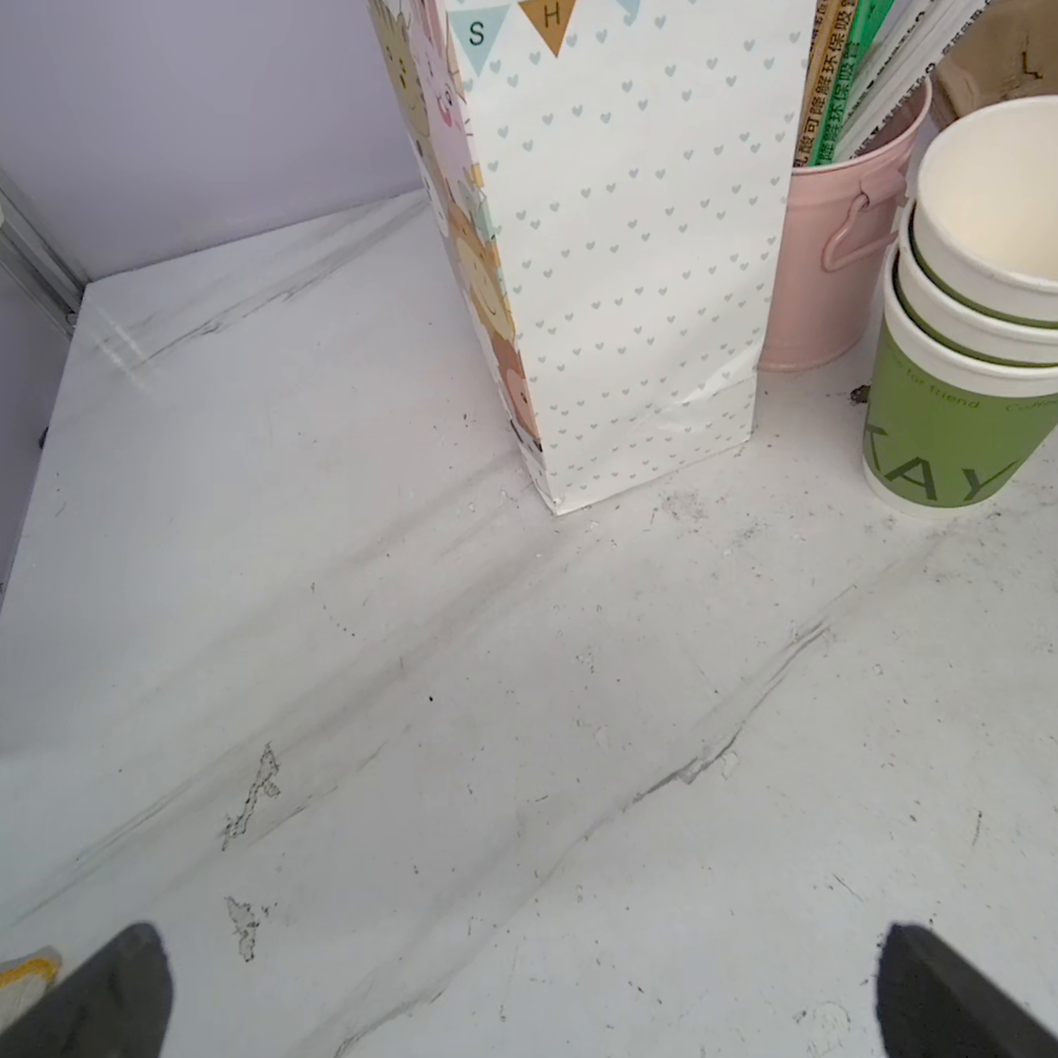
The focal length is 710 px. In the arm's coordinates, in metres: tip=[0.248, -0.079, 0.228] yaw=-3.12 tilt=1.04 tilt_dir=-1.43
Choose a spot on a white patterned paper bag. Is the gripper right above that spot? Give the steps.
White patterned paper bag: at (595, 74)
Where the gripper would land: (632, 1022)
Gap right in the image ≈ 0.022 m (measured in the arm's xy plane; from this camera angle, the point appears left of the landing spot)
Gap up in the image ≈ 0.223 m
Image right, in the arm's axes = (cos(yaw), sin(yaw)) = (cos(-3.12), sin(-3.12)) = (-1.000, -0.022)
Image up, in the arm's axes = (-sin(yaw), cos(yaw)) = (0.022, -1.000)
Move = gap right × image right + gap up × image up = 0.022 × (-1.000, -0.022) + 0.223 × (0.022, -1.000) = (-0.017, -0.223) m
Target = tip + move = (0.248, -0.079) + (-0.017, -0.223) = (0.231, -0.302) m
Length of the move = √((-0.017)² + (-0.223)²) = 0.224 m
Lined up (within 0.02 m)? 0.224 ≥ 0.02, so no
